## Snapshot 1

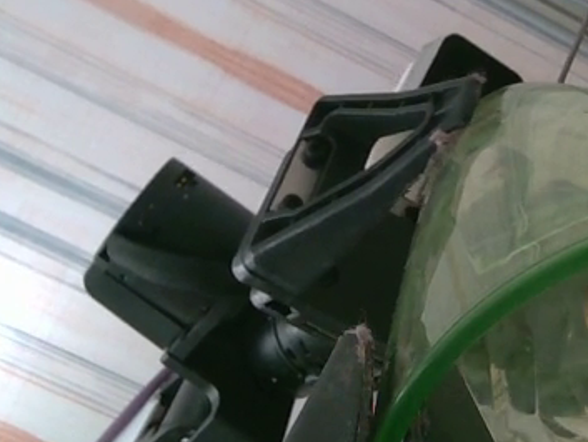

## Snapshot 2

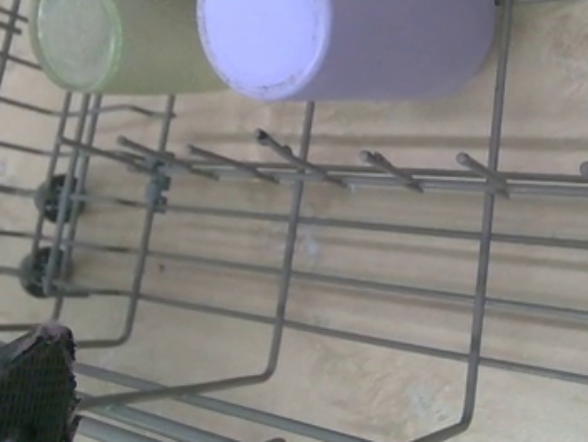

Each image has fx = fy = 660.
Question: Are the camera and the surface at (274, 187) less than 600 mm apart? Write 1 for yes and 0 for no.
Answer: 1

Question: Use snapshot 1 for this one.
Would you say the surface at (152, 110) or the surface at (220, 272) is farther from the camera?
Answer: the surface at (152, 110)

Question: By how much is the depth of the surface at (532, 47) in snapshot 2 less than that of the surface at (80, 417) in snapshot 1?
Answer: 525 mm

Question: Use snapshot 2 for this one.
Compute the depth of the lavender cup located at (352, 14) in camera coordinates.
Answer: 221 mm

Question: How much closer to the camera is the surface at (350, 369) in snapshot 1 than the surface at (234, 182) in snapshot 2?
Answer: 351 mm

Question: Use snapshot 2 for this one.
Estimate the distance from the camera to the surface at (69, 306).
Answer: 502 mm

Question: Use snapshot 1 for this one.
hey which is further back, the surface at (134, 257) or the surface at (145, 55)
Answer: the surface at (145, 55)

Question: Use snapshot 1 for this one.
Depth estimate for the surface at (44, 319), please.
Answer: 844 mm

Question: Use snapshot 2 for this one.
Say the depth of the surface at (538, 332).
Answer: 308 mm

